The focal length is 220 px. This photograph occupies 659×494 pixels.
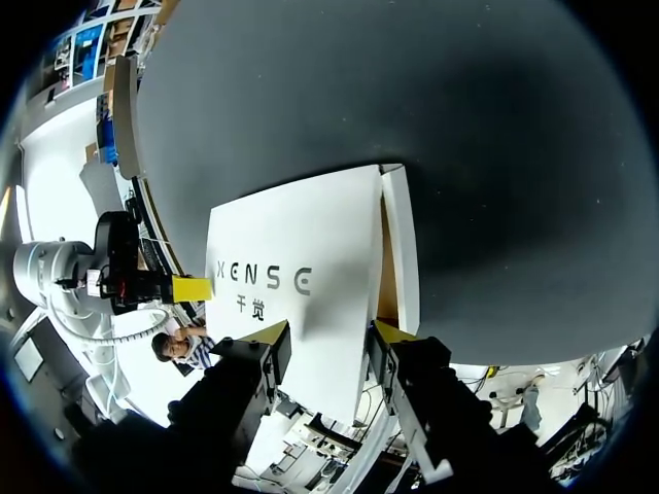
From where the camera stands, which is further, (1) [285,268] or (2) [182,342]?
(2) [182,342]

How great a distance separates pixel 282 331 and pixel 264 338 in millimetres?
11

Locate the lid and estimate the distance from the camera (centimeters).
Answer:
(299, 267), 11.5 centimeters

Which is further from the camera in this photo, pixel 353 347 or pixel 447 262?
pixel 447 262

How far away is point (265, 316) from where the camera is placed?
0.478ft

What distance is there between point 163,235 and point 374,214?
53.90 inches

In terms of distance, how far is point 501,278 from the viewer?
12.0 centimetres

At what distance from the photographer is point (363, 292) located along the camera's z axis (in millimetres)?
94

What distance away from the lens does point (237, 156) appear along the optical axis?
21.0cm

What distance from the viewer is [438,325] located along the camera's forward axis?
0.549 ft

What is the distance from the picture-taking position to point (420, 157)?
0.12 meters

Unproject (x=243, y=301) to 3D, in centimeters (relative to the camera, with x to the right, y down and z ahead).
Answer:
(-7.3, 4.3, 16.3)

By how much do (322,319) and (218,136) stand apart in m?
0.24

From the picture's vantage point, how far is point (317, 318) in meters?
0.11

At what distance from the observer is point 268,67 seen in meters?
0.14

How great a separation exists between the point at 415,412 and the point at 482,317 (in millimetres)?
137

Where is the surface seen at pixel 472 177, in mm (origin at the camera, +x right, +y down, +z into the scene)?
(86, -43, 108)

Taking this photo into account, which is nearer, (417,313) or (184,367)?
(417,313)
